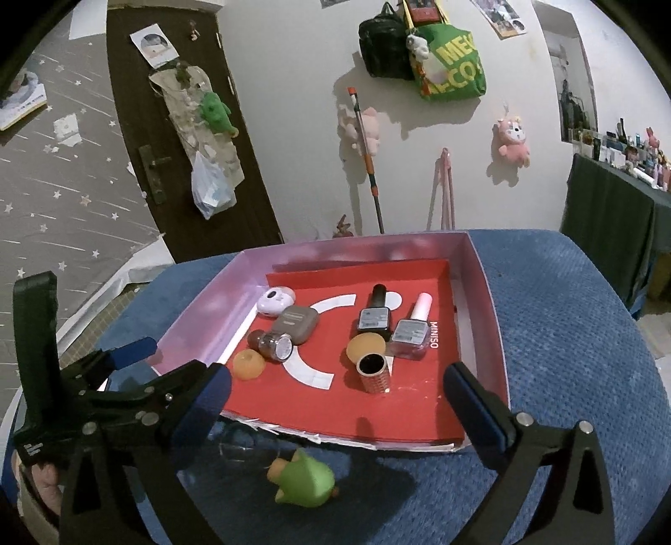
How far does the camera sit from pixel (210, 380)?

89 millimeters

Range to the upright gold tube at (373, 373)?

196 millimeters

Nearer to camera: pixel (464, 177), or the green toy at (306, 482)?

the green toy at (306, 482)

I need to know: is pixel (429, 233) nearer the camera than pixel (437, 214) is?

yes

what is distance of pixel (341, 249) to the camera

326 millimeters

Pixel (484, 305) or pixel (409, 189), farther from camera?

pixel (409, 189)

